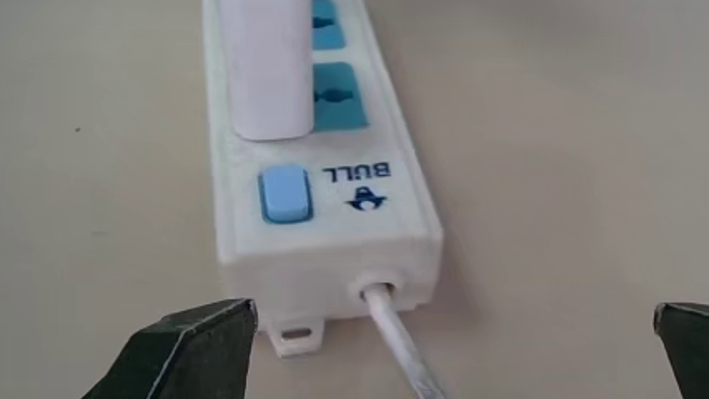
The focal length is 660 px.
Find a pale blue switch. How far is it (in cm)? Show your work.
Location: (283, 182)
Edge pixels: (260, 198), (308, 190)
Size in the image = √((308 - 260)² + (198 - 190)²) = 49 px
Physical size ≈ 1.2 cm
Depth = focal length × physical size / size in the image = 660 × 1.2 / 49 = 16.2 cm
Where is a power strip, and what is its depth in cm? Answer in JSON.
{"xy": [323, 213], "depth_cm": 17.3}
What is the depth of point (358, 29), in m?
0.235
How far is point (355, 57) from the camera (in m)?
0.223
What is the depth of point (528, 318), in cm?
20.1
